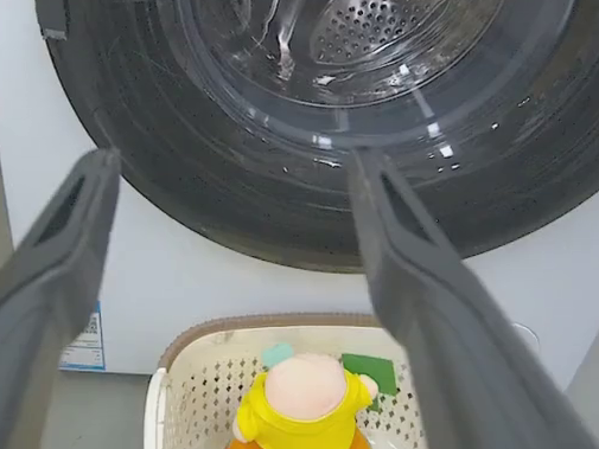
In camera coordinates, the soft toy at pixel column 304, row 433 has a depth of 54.9 centimetres.
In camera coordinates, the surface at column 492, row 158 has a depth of 50.7 centimetres.
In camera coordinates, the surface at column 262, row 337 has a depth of 59.7 centimetres.
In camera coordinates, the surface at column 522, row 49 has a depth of 48.5 centimetres.
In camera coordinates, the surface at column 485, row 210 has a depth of 51.6 centimetres.
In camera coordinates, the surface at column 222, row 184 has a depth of 48.5 centimetres.
